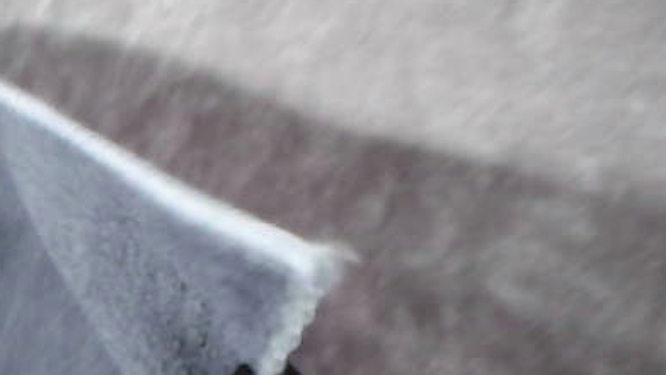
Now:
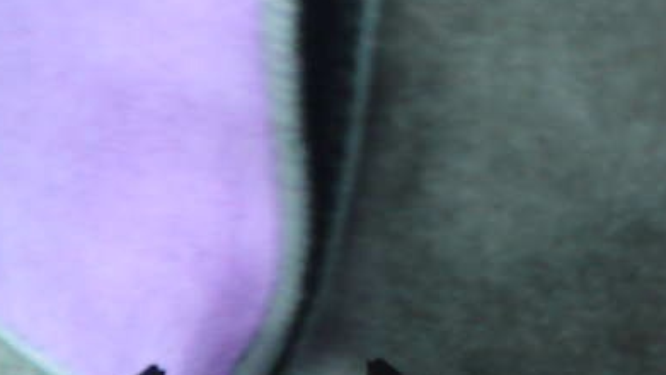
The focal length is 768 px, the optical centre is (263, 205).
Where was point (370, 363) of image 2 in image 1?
on the gripper
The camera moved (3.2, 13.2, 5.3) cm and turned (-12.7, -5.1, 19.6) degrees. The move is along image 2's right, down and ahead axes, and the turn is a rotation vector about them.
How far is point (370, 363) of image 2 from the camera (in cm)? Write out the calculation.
In image 1: it moves with the camera, so can't triangulate
Estimated depth ≈ 12.5 cm
